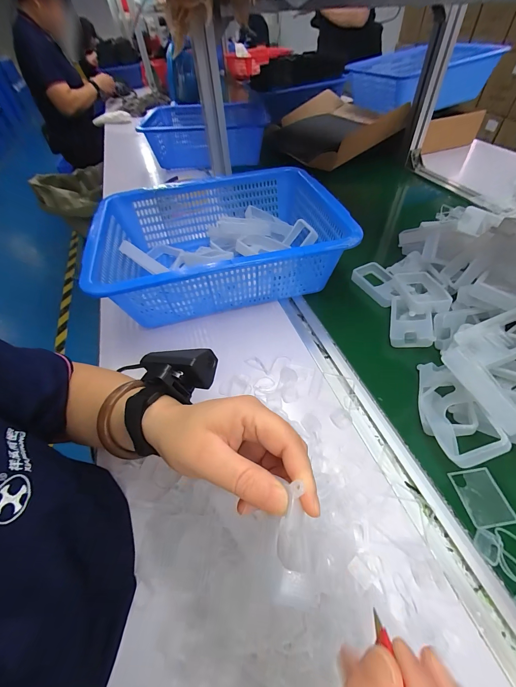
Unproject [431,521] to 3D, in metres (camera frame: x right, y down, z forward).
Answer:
(0.169, 0.174, 0.277)

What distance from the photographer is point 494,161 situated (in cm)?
92.7

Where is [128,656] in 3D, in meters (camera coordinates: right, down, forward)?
(-0.105, 0.253, 0.229)

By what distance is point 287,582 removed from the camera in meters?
0.23

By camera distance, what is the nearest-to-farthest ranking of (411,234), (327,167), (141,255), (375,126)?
(141,255)
(411,234)
(375,126)
(327,167)

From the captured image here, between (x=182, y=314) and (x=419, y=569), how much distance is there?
0.41m

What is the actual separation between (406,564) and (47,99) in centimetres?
281.3

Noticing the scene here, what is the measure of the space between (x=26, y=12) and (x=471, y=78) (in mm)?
2467

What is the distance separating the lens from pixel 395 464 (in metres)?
0.31

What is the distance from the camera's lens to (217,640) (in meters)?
0.22

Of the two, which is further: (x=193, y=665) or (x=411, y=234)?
(x=411, y=234)

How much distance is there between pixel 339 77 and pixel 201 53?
2.969 ft

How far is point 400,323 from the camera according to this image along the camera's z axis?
0.42 m

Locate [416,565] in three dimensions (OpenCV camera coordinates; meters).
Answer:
(0.140, 0.196, 0.251)

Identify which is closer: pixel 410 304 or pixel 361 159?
pixel 410 304

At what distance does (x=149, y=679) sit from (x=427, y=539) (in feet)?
0.85

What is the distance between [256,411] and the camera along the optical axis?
0.18m

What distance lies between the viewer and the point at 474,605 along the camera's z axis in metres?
0.24

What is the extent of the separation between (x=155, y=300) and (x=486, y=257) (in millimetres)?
491

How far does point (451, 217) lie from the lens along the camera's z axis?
64.8cm

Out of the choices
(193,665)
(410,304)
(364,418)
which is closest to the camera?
(193,665)

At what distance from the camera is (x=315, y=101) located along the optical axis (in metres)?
1.05

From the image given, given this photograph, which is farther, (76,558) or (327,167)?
(327,167)
